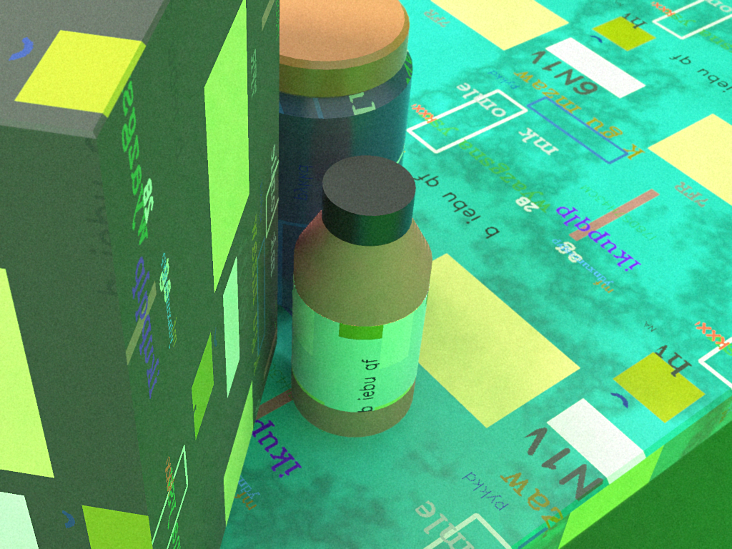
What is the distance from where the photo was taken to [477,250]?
48.3cm

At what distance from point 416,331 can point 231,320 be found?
8.0 cm

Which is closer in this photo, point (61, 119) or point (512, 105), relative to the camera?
point (61, 119)

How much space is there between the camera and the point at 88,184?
0.18m

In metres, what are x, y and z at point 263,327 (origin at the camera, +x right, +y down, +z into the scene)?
(-0.037, 0.019, 0.392)

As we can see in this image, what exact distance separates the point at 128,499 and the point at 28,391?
1.53 inches

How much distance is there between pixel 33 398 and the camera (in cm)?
23.0

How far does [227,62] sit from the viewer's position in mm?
268

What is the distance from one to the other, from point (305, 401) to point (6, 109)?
0.780 feet

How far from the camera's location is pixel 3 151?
183 millimetres

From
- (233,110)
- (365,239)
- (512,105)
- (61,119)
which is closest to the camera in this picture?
(61,119)

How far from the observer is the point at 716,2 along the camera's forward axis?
0.65 meters

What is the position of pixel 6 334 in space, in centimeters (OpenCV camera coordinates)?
(-7.1, 1.2, 21.6)

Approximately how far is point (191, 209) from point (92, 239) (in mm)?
59

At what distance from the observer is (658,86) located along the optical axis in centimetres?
58.3

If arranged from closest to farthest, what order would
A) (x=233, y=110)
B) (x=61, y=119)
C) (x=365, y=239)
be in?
(x=61, y=119) < (x=233, y=110) < (x=365, y=239)

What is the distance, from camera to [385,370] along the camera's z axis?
1.256 feet

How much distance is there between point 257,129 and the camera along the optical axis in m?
0.32

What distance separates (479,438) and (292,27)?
164 millimetres

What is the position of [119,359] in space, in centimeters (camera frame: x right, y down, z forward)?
(-4.9, 1.7, 21.7)

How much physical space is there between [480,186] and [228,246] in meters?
0.23

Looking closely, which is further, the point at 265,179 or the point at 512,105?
the point at 512,105
